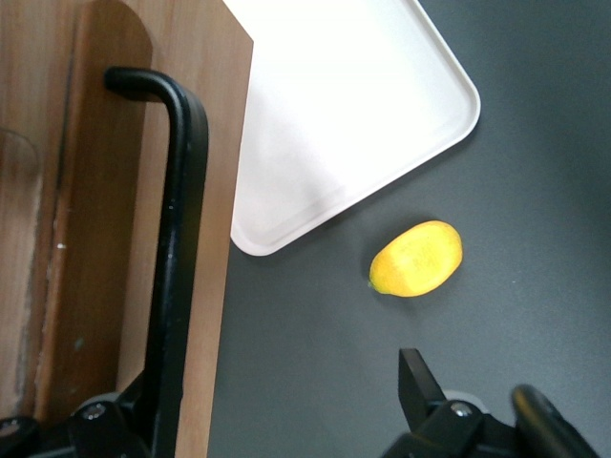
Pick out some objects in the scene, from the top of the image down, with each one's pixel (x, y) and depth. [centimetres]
- white plastic tray: [346, 98]; 35.7 cm
- yellow lemon: [420, 260]; 30.4 cm
- brown wooden cabinet: [54, 353]; 10.5 cm

